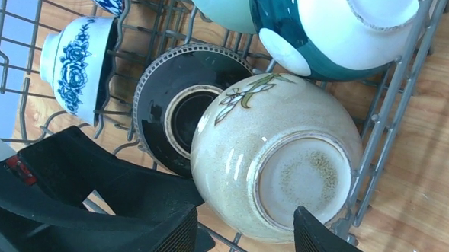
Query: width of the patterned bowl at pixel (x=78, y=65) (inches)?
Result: Approximately 2.7 inches.
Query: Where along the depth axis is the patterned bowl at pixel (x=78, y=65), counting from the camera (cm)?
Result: Maybe 29.6 centimeters.
